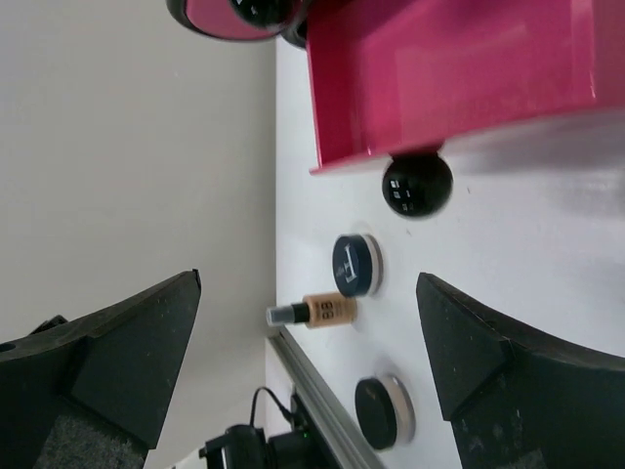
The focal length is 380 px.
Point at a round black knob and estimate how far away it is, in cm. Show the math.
Pixel: (417, 187)
Endpoints: (382, 186), (452, 186)
Apparent size = 452 - 382 = 70 px
Physical size: about 2.9 cm
Distance = focal length * physical size / apparent size = 380 * 2.9 / 70 = 15.7 cm
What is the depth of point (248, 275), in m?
0.788
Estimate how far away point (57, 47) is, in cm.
62.2
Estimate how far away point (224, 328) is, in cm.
79.0
